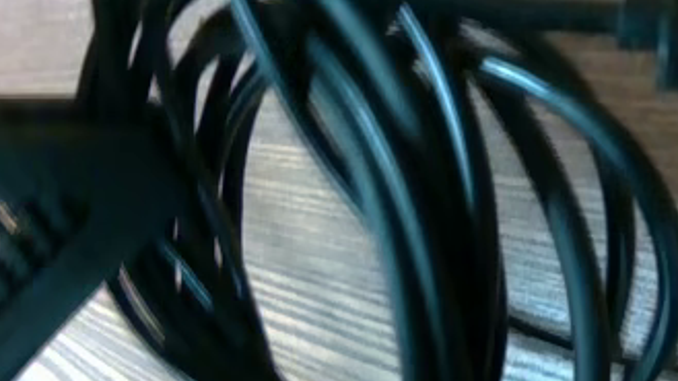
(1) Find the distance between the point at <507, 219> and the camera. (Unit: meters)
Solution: 0.162 m.
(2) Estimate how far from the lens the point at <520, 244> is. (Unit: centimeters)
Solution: 16.2 cm.
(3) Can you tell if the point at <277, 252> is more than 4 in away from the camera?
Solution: Yes.
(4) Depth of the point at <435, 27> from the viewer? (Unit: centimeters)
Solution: 8.7 cm.
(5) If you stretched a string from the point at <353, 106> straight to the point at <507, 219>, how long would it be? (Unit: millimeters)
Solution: 86 mm.
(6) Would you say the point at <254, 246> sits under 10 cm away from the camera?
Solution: No.
